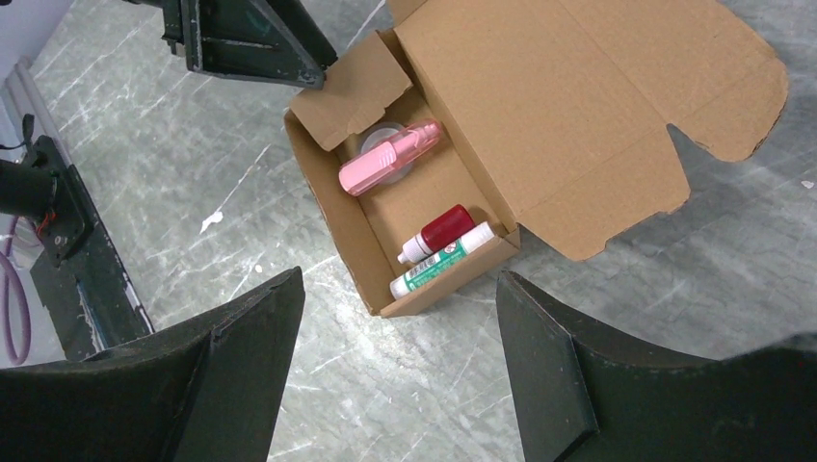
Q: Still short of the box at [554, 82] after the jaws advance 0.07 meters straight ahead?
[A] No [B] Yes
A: [B]
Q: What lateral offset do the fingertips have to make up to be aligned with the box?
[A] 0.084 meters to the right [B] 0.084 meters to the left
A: [A]
